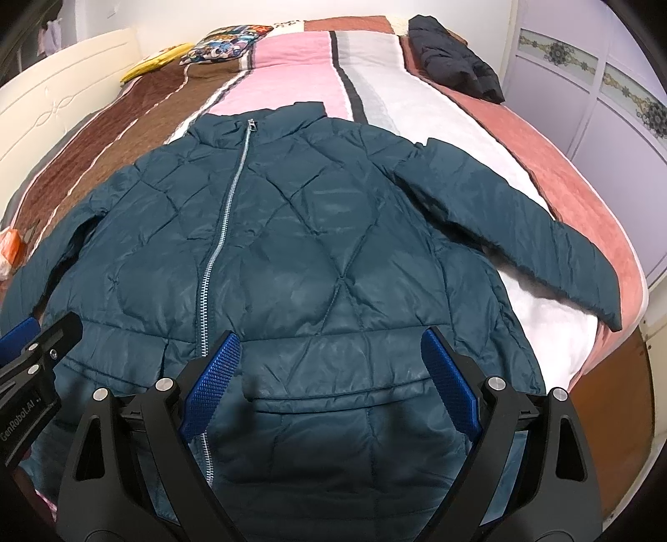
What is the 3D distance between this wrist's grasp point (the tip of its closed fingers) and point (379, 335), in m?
0.051

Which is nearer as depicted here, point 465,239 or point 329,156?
point 465,239

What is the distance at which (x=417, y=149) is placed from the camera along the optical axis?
0.977 ft

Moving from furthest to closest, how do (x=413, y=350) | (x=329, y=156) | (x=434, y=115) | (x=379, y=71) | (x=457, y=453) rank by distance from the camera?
(x=379, y=71), (x=434, y=115), (x=329, y=156), (x=413, y=350), (x=457, y=453)

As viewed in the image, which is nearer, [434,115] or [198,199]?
[198,199]

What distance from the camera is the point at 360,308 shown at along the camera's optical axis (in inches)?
7.05

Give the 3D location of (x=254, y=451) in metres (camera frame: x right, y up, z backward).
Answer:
(-0.051, -0.120, -0.131)

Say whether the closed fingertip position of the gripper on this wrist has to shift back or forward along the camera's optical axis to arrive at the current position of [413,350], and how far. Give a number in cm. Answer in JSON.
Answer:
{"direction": "forward", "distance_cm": 3.2}

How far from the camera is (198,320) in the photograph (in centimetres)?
16.8

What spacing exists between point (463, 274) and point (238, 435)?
21.1 centimetres

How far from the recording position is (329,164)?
278mm

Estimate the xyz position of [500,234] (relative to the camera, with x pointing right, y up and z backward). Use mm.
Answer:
(163, 34, -203)

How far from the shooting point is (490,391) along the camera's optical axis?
0.063 metres

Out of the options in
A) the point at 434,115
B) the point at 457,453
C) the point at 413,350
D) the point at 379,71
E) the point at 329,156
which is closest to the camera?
the point at 457,453

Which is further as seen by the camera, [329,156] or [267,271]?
[329,156]

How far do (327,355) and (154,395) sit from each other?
11.6cm

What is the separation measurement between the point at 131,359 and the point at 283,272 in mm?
144

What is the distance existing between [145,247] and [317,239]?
0.561ft

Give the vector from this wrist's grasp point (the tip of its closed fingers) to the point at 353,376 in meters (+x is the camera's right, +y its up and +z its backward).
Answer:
(0.013, -0.031, -0.024)

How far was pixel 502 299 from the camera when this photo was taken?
171 millimetres

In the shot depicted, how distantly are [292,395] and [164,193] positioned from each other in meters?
0.271

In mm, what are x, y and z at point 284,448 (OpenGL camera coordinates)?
(-30, -115, -133)

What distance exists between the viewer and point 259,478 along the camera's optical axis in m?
0.122

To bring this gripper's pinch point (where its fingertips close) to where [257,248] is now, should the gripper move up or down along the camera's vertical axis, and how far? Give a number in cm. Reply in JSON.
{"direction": "up", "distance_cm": 5.5}

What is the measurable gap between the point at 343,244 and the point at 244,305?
92mm

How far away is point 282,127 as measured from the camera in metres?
0.329

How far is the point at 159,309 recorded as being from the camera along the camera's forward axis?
16.6 cm
